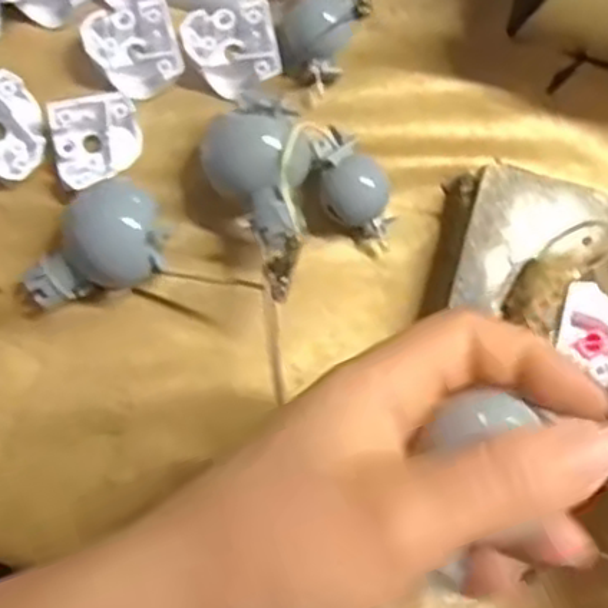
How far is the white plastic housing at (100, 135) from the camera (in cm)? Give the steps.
Endpoints: (86, 95), (102, 180)
True size ≈ 3.1 cm
Apparent size = sqrt((102 - 86)^2 + (180 - 95)^2) = 86 px
Focal length ≈ 880 px
Distance = focal length * true size / apparent size = 880 * 3.1 / 86 = 31.7 cm
